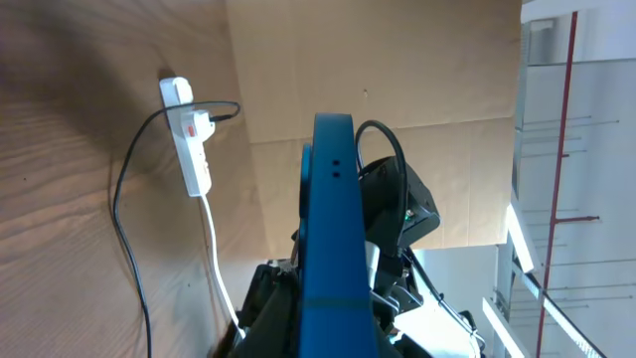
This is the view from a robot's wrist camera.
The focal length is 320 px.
viewer distance to point (619, 239) (metres) = 3.046
depth of point (566, 285) (metres) = 3.265
point (58, 258) range from camera (metres) = 0.310
depth of point (163, 73) (metres) = 0.530
distance from camera to point (127, 255) (metres) = 0.407
estimated depth of point (253, 87) (metres) = 0.924
dist point (58, 258) to point (598, 253) (metres) = 4.138
